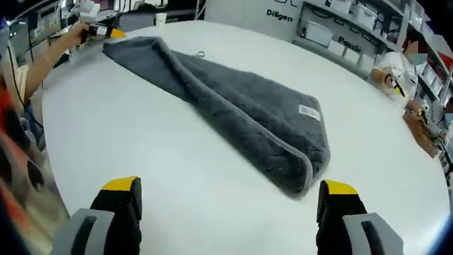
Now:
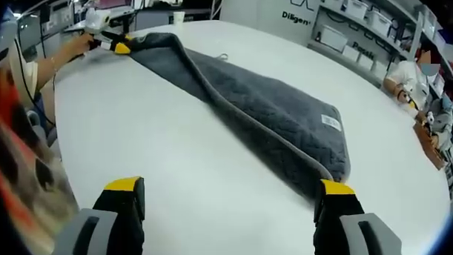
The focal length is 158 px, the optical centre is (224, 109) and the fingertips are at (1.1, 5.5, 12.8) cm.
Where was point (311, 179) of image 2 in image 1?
[292, 170]
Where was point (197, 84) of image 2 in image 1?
[178, 83]
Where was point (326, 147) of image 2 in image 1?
[300, 135]
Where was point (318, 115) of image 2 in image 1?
[295, 105]
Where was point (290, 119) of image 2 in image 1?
[261, 110]
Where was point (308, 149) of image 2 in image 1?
[284, 139]
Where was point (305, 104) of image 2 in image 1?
[280, 95]
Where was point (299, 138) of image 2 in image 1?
[272, 127]
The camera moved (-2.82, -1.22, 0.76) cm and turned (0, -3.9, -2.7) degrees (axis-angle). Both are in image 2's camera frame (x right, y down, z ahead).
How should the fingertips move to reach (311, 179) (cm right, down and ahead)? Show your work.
Same point in image 1: (292, 170)
Lens distortion: too large to triangulate
Depth by eye ≈ 16.3 cm
Right of the camera ≈ 11.0 cm
Down from the camera ≈ 8.9 cm
Offset = (right, down, depth) - fingertips = (11.0, 8.9, 16.3) - (1.1, 5.5, 12.8) = (9.9, 3.4, 3.5) cm
Would the fingertips close on that exact spot? no
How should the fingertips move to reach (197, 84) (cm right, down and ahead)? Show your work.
Same point in image 1: (178, 83)
Lens distortion: too large to triangulate
Depth by eye ≈ 30.3 cm
Right of the camera = (x - centre x) * depth / focal length = (197 - 224) * 30.3 / 158 = -5.2 cm
Down from the camera = (y - centre y) * depth / focal length = (84 - 109) * 30.3 / 158 = -4.8 cm
Offset = (right, down, depth) - fingertips = (-5.2, -4.8, 30.3) - (1.1, 5.5, 12.8) = (-6.3, -10.3, 17.5) cm
Would the fingertips close on that exact spot? no
